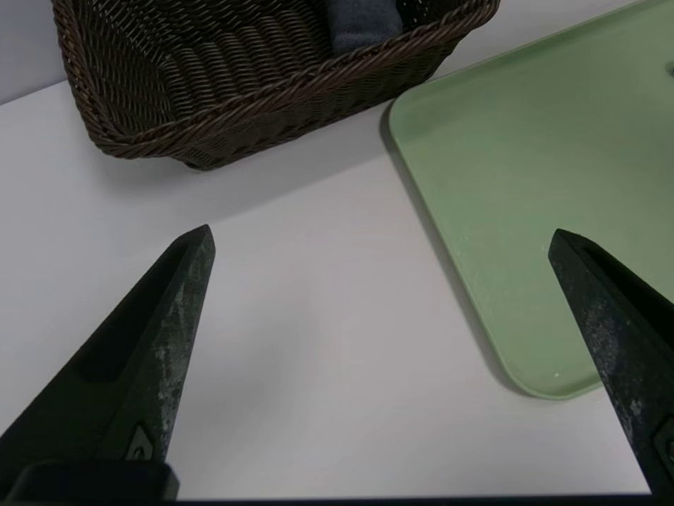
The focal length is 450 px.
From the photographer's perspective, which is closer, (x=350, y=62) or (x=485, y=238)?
(x=350, y=62)

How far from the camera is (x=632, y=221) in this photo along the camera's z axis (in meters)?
0.33

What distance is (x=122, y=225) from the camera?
1.292 ft

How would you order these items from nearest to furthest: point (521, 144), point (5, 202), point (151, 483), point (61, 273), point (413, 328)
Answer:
point (151, 483)
point (413, 328)
point (521, 144)
point (61, 273)
point (5, 202)

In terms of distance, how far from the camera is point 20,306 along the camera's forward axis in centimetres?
38.2

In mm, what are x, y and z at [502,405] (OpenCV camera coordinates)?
(113, 103, 303)

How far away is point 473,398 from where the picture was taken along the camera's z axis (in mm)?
307

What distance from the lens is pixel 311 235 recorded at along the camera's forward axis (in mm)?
366

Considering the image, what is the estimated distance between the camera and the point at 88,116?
1.001 feet

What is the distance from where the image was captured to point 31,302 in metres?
0.38

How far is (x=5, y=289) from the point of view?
389 millimetres

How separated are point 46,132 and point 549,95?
463 mm

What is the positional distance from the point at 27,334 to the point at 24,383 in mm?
39

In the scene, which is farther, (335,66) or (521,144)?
(521,144)

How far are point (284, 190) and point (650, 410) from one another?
1.081ft

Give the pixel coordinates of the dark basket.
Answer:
(238, 91)

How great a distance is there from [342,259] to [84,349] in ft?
0.92

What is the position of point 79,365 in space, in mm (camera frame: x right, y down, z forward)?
(-44, 19, 78)
